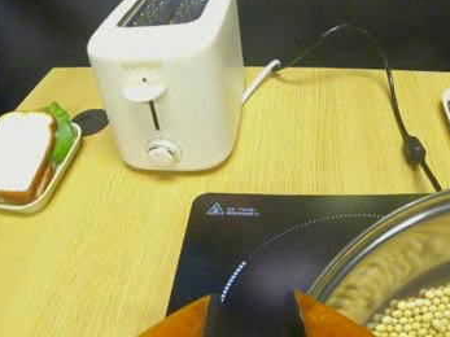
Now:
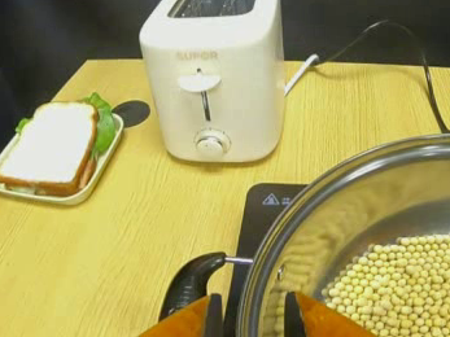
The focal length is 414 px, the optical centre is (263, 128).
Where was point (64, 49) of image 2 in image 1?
[30, 58]
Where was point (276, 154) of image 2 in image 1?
[230, 163]
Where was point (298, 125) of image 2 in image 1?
[256, 132]
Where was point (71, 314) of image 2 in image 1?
[26, 321]
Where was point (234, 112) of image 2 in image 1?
[184, 120]
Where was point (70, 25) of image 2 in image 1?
[36, 33]
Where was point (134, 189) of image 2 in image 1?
[89, 198]
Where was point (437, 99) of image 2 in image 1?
[400, 103]
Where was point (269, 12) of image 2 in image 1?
[218, 19]
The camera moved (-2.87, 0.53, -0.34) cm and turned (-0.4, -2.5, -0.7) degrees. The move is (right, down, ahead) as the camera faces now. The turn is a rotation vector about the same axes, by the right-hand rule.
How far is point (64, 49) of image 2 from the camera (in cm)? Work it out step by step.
Match in image 1: (30, 58)
Lens distortion: too large to triangulate
Depth by eye ≈ 64.3 cm
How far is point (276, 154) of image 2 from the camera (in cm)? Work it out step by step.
Match in image 1: (230, 163)
Lens distortion: small
Without the rotation = (230, 163) rotated by (0.4, 2.5, 0.7) degrees = (248, 160)
Disparity in x = 248 − 276 = -28 px
Pixels from centre = 248 − 263 = -15 px
Depth = (focal length × move right − pixels from centre × move ahead) ÷ disparity = (414 × (-2.87) − (-15) × (-0.34)) ÷ (-28) = (-1188.18 − 5.1) ÷ (-28) = -1193.28 ÷ (-28) = 42.6 cm
